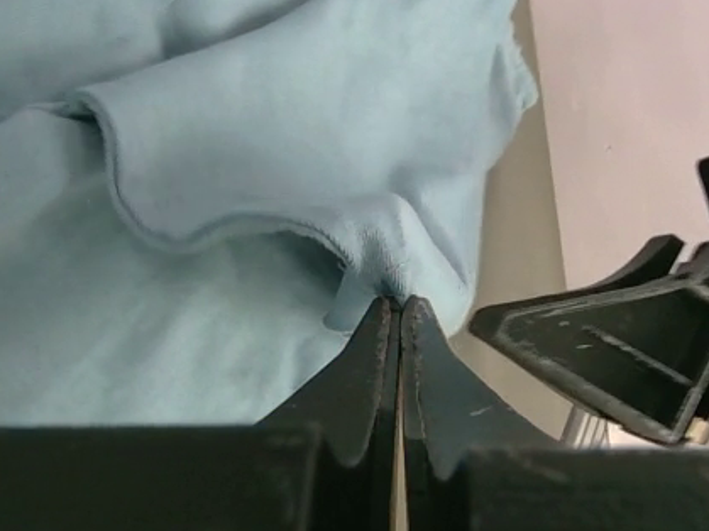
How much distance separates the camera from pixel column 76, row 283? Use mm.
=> I'd say 162 mm.
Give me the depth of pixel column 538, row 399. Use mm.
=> Roughly 493 mm.
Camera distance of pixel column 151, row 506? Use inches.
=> Its depth is about 1.3 in.
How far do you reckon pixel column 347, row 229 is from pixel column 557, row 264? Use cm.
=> Around 40.7 cm, point to point.
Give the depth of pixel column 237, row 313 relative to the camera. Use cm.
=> Somewhere near 20.5 cm.
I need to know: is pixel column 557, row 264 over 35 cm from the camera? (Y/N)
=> Y.
